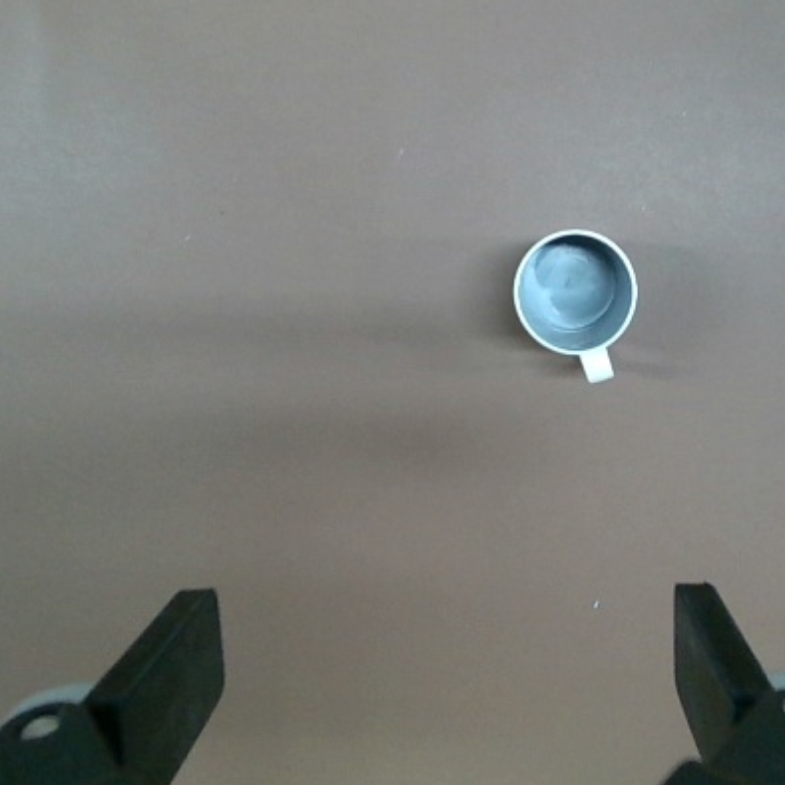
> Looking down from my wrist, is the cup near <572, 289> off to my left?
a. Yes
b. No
b. No
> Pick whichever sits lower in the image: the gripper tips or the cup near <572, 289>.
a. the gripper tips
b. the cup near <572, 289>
a. the gripper tips
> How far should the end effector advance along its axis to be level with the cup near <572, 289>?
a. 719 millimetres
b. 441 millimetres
b. 441 millimetres
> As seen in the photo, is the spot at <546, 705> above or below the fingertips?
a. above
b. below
b. below
